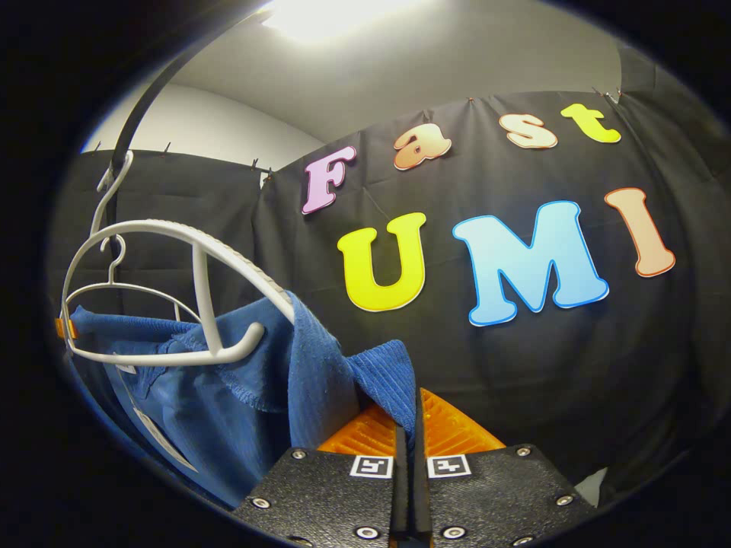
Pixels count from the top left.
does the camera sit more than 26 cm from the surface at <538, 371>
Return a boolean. True
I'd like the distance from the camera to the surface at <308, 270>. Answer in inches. About 33.7 in
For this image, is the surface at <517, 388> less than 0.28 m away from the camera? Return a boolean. False
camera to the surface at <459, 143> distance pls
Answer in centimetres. About 65.6 cm
